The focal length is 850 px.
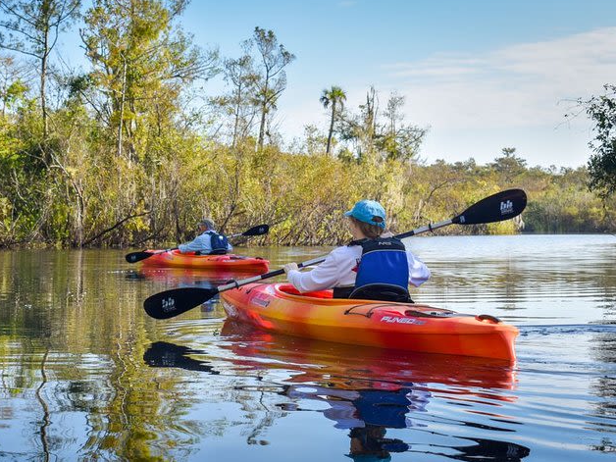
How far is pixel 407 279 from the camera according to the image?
247 inches

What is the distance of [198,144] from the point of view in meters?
29.7

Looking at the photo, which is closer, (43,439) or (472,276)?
(43,439)

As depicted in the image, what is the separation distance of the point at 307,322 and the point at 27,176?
2127cm

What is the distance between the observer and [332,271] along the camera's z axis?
644cm

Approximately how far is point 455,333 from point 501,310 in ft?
11.4

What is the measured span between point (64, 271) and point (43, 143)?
1162 cm

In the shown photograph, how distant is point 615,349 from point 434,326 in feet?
4.81

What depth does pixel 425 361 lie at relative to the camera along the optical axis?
555cm

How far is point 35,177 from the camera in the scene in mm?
25898

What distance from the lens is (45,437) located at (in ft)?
11.6

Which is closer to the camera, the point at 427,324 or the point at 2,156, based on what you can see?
the point at 427,324

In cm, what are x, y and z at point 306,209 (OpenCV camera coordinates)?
(-6, -82, 3216)

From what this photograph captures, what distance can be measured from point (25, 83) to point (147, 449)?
26193 millimetres

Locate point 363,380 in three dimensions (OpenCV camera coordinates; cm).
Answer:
(32, 87, 493)

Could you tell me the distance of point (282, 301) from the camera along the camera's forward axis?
712cm

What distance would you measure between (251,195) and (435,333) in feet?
79.9

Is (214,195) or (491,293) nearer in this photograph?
(491,293)

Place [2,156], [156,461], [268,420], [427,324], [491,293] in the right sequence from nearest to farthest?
[156,461] → [268,420] → [427,324] → [491,293] → [2,156]

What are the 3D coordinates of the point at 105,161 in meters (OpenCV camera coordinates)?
(-6.53, -2.25, 27.22)

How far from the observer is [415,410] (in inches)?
160

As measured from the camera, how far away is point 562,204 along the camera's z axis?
6165 cm

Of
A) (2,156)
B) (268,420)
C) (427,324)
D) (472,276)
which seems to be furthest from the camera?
(2,156)
